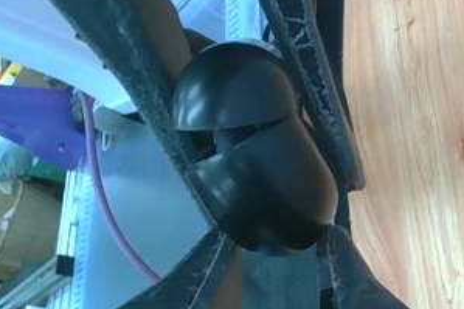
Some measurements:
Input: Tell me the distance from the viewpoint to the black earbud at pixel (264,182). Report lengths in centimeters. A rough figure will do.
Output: 12 centimeters, roughly.
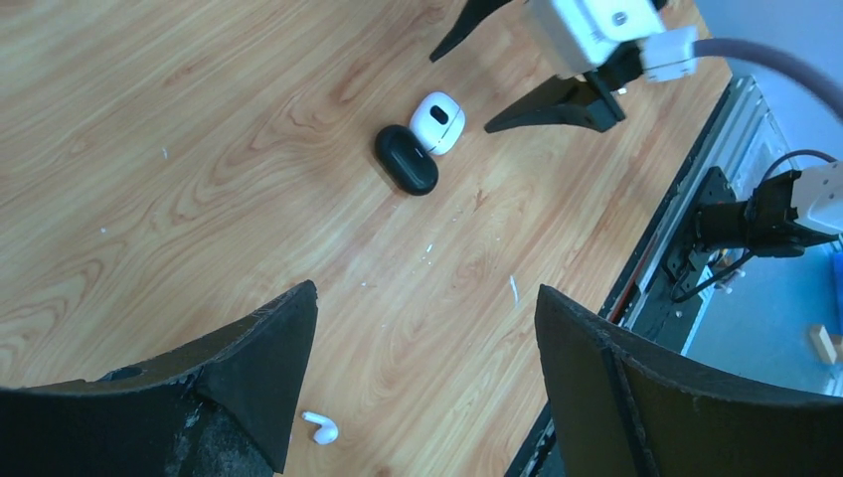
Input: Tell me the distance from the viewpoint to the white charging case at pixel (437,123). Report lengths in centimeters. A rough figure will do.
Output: 38 centimeters, roughly.
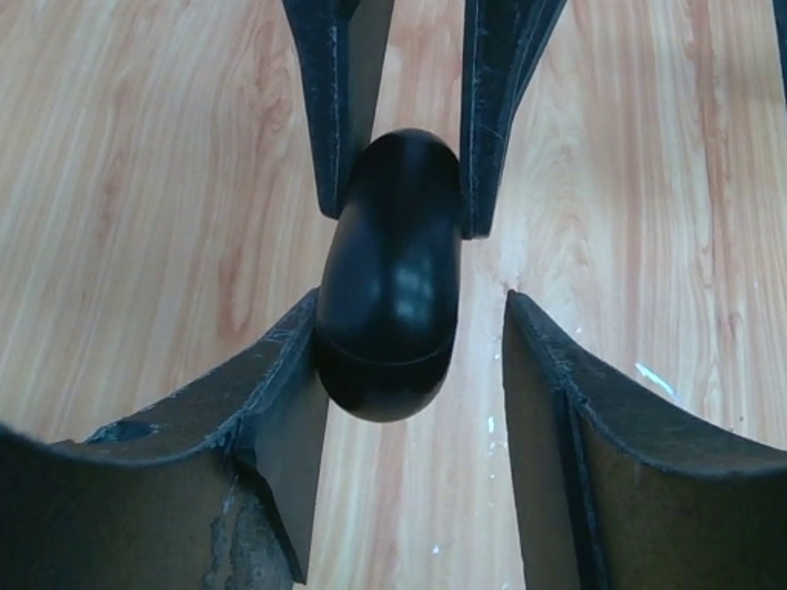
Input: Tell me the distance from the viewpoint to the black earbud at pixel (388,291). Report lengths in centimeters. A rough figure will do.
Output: 11 centimeters, roughly.
